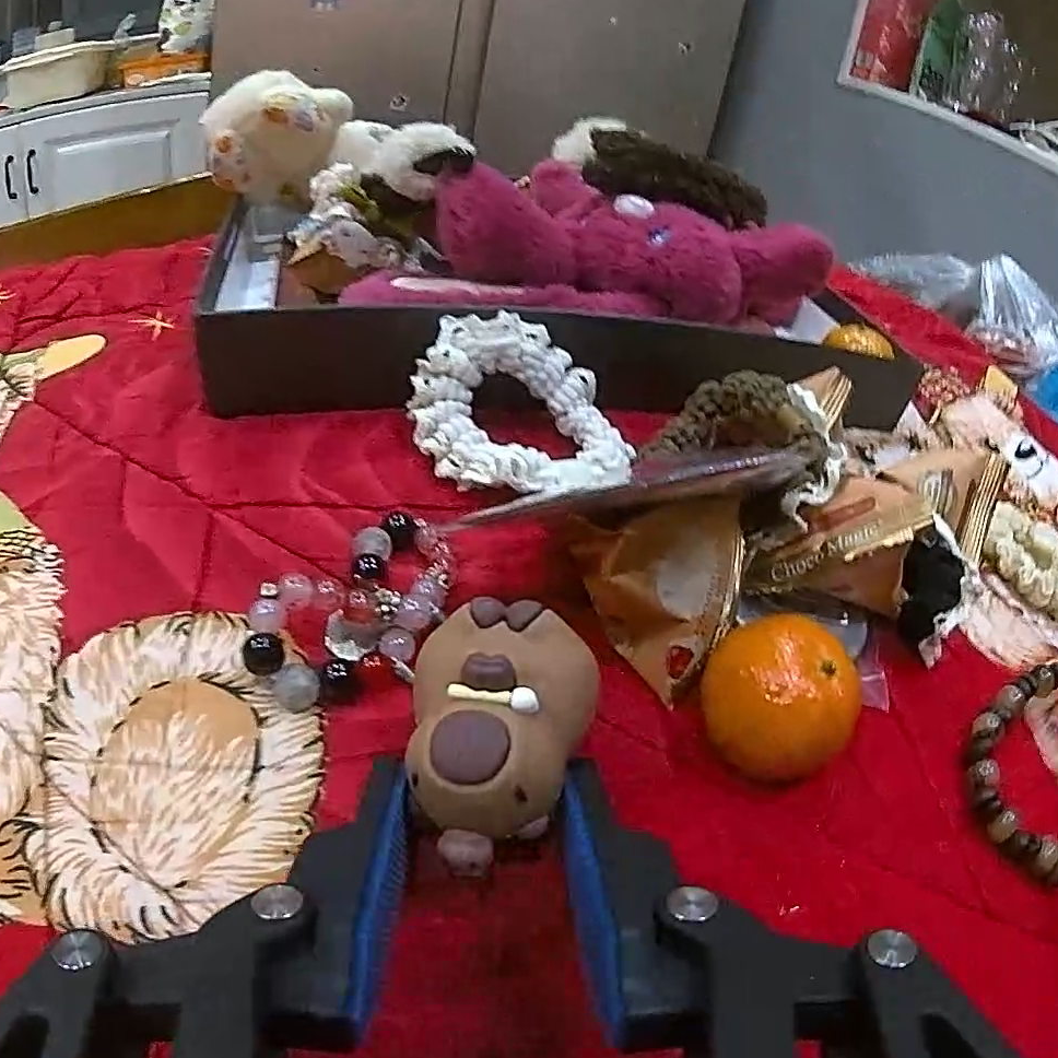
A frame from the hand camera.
<question>quick one: does the small brown toy animal move right or left to get to the orange at pixel <777, 688>?
(A) right
(B) left</question>
<answer>(A) right</answer>
<question>When the white scrunchie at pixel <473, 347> is moved over to the orange at pixel <777, 688>, does it end up farther from the camera or closer to it?
(A) farther
(B) closer</question>
<answer>(B) closer</answer>
<question>which direction does the white scrunchie need to be dragged to reach the orange at pixel <777, 688>, right or left?
(A) left
(B) right</question>
<answer>(B) right</answer>
<question>Would the dark box at pixel <267, 356> have to shift to the right or to the left to be centred horizontally in the shot?
(A) right
(B) left</question>
<answer>(A) right</answer>
<question>To reach the orange at pixel <777, 688>, does the magenta plush toy need to go left or right, judging by the image?
(A) right
(B) left</question>
<answer>(A) right</answer>
<question>Considering only width, is the small brown toy animal narrow enough to pass between fingers opened to 10 mm?
(A) No
(B) Yes</question>
<answer>(A) No</answer>
<question>If the robot picked up the magenta plush toy, which way would it have to carry it in the image to reach the orange at pixel <777, 688>, down or up?
(A) down
(B) up</question>
<answer>(A) down</answer>
